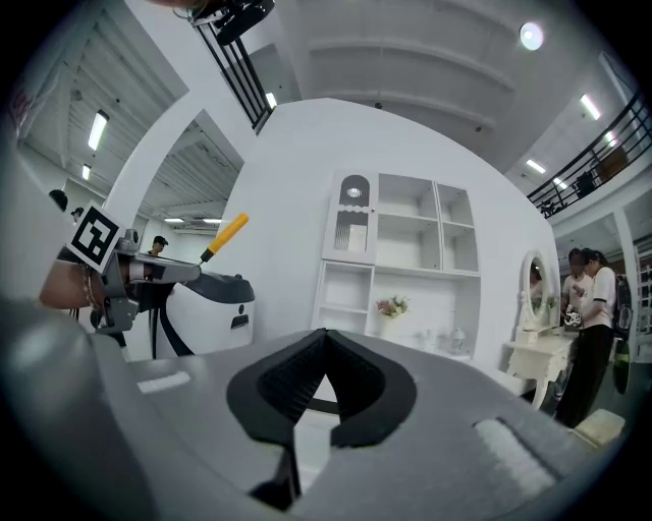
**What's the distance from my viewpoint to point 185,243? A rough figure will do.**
I'd say 422 cm.

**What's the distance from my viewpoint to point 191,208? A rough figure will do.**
I'd say 308 cm.

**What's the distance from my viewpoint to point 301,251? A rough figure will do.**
I'd say 112 cm.

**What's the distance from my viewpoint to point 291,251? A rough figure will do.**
I'd say 113 cm.

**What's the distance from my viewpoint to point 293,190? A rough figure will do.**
I'd say 126 cm.

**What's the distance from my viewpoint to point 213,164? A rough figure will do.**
I'd say 179 cm.

